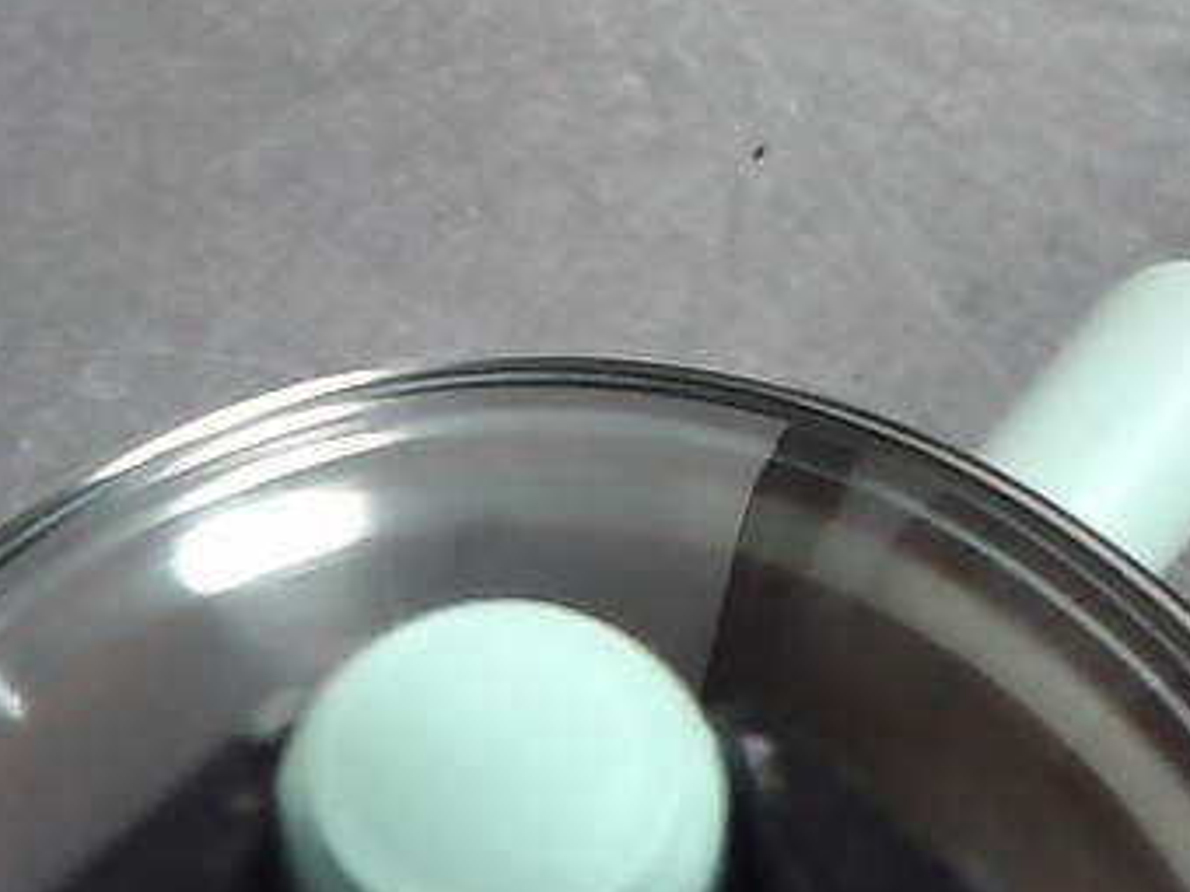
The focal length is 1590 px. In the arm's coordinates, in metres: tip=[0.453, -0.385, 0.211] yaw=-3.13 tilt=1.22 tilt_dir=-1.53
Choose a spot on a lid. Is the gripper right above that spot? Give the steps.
Lid: pixel (68, 694)
Going straight down, the gripper lands at: (522, 757)
Offset right in the image ≈ -0.050 m
Offset up in the image ≈ 0.031 m
Image right, in the arm's axes = (cos(yaw), sin(yaw)) = (cos(-3.13), sin(-3.13)) = (-1.000, -0.012)
Image up, in the arm's axes = (-sin(yaw), cos(yaw)) = (0.012, -1.000)
Move = offset right · image right + offset up · image up = -0.050 · (-1.000, -0.012) + 0.031 · (0.012, -1.000) = (0.050, -0.030) m
Goal = tip + move = (0.453, -0.385) + (0.050, -0.030) = (0.503, -0.415) m
Distance to move = √(0.050² + (-0.030)²) = 0.058 m
Lined up (within 0.02 m)? 0.058 ≥ 0.02, so no
